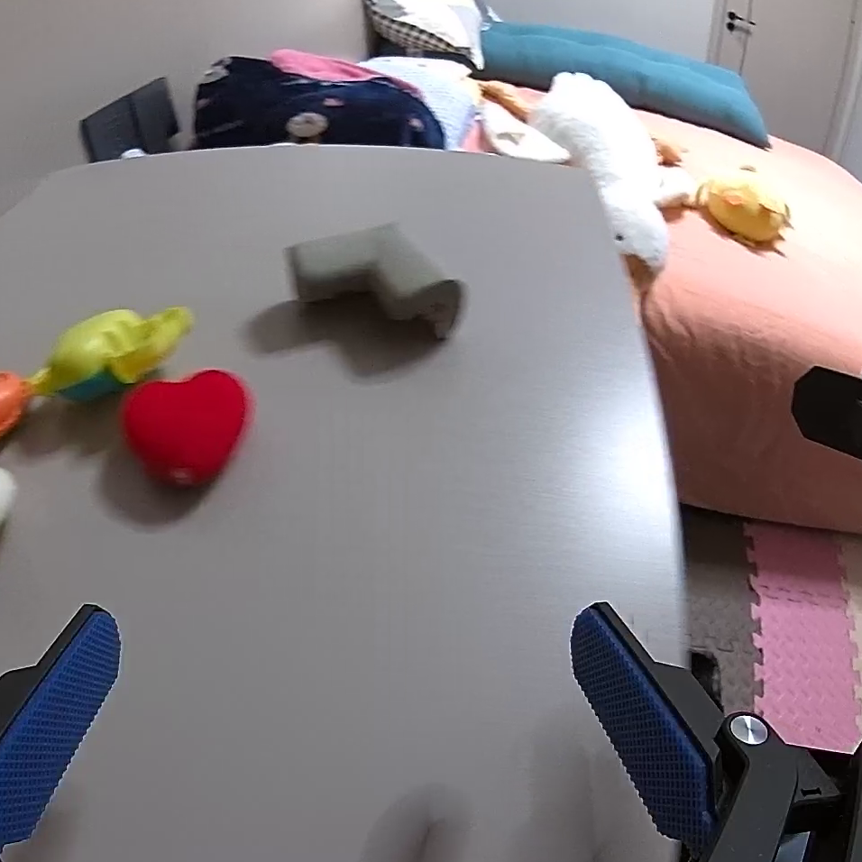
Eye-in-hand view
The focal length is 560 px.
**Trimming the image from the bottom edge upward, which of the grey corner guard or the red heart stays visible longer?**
The grey corner guard

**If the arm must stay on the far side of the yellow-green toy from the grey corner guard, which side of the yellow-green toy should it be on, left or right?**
Left

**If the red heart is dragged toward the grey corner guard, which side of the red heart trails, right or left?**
Left

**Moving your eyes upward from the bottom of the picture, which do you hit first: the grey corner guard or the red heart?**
The red heart

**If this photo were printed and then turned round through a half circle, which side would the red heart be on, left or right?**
Right

